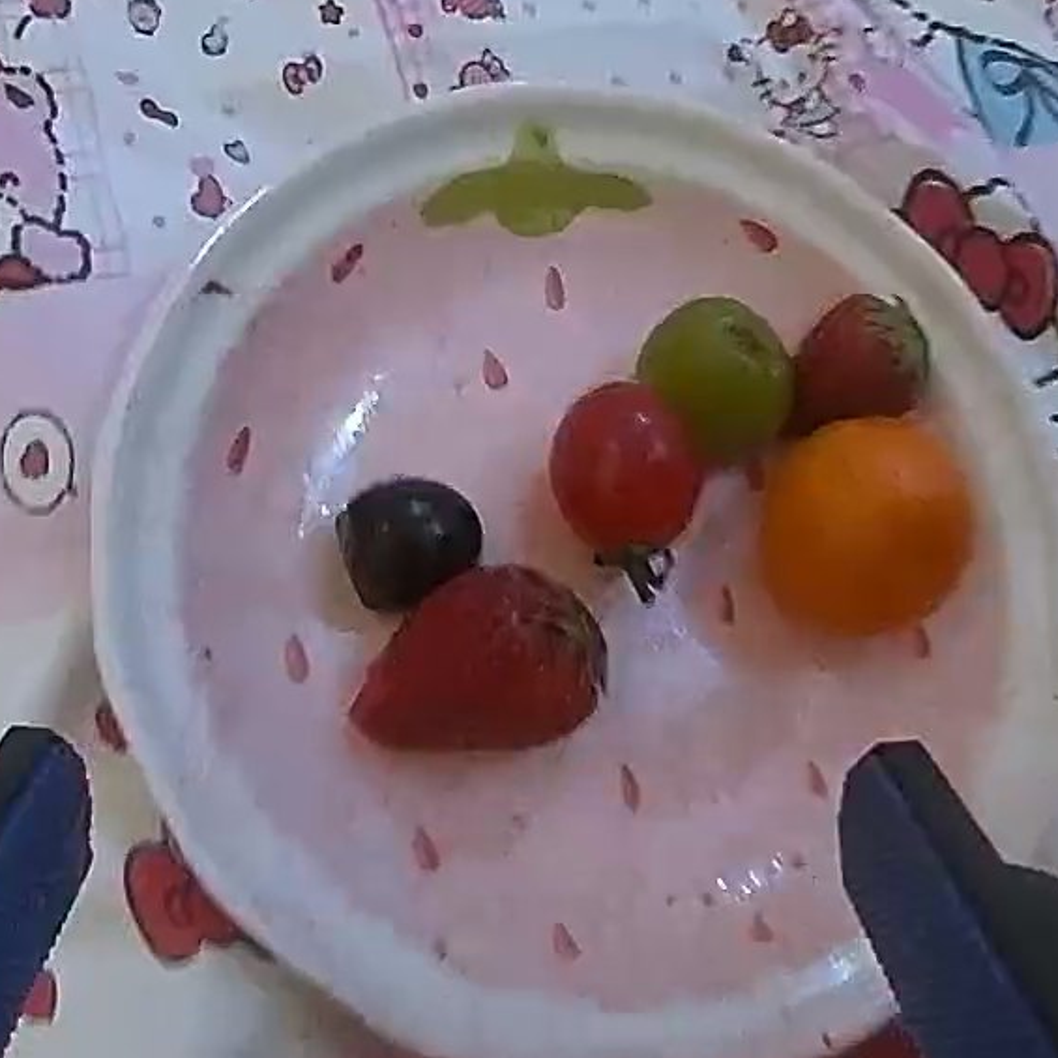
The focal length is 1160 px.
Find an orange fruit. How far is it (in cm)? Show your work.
Position in the image: (864, 542)
Endpoints: (867, 418), (867, 633)
Apparent span = 633 - 418 = 215 px
Actual span: about 4.2 cm
Distance = focal length * actual span / apparent span = 1160 * 4.2 / 215 = 22.7 cm
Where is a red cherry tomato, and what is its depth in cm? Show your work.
Position in the image: (624, 474)
Endpoints: (577, 401), (669, 540)
Apparent span = sqrt((669 - 577)^2 + (540 - 401)^2) = 167 px
Actual span: about 3.1 cm
Distance = focal length * actual span / apparent span = 1160 * 3.1 / 167 = 21.5 cm
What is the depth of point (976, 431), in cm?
23.9
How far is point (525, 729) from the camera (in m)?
0.194
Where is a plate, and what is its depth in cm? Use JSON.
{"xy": [615, 905], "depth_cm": 20.1}
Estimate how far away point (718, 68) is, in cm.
26.7
